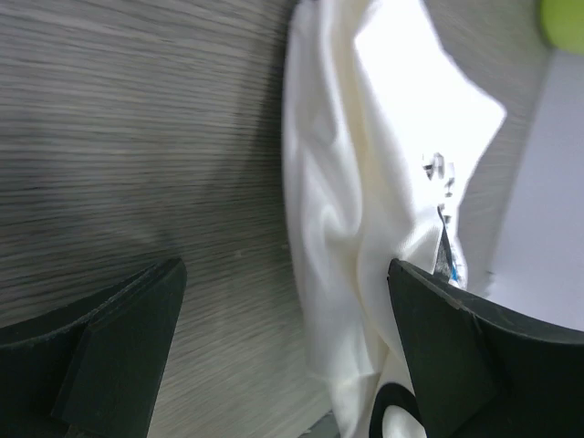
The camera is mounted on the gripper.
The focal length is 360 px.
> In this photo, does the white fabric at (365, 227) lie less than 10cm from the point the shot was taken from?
No.
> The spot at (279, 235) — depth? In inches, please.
7.8
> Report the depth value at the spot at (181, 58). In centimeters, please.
13.0
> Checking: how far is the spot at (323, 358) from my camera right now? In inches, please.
6.1
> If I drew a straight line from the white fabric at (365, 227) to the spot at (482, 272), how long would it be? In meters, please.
0.576
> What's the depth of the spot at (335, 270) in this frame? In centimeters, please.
15.4
